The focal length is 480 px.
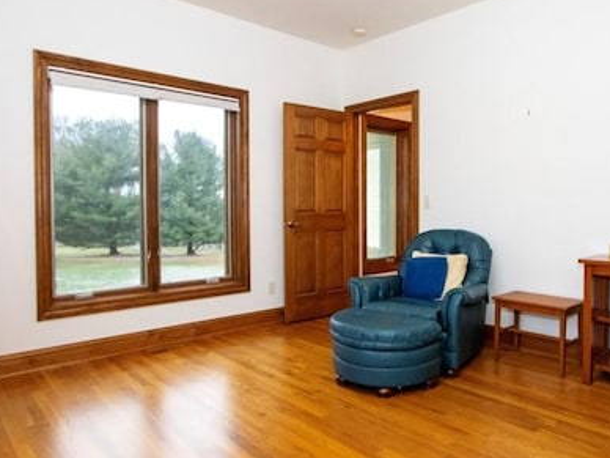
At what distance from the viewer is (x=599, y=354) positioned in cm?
296

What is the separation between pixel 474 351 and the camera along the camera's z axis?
3.32m

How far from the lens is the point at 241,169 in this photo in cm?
453

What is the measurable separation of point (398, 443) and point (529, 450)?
595mm

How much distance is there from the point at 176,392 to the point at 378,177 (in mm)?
4494

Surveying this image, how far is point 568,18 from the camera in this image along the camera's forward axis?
10.5 ft

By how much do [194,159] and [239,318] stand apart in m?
1.49

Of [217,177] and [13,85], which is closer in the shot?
[13,85]

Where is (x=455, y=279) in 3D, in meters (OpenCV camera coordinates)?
(1.12, 0.37, 3.42)

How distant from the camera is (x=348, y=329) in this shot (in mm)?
2913

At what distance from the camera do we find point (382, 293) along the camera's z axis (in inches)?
138

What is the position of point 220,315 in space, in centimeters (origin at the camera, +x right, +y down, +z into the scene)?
(-72, 77, 442)

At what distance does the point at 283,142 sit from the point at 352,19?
1.28m

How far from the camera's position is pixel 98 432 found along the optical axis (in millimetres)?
2550

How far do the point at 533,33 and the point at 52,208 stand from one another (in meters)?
3.79

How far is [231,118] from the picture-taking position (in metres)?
4.56

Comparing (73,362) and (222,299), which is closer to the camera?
(73,362)

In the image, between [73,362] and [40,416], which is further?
[73,362]

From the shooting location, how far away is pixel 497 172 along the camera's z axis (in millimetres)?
3717

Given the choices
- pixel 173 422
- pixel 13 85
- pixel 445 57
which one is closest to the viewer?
pixel 173 422

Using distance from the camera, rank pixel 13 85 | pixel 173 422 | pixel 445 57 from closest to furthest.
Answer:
1. pixel 173 422
2. pixel 13 85
3. pixel 445 57

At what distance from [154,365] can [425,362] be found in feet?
6.32

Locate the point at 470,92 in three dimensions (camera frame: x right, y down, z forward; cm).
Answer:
(142, -116, 388)
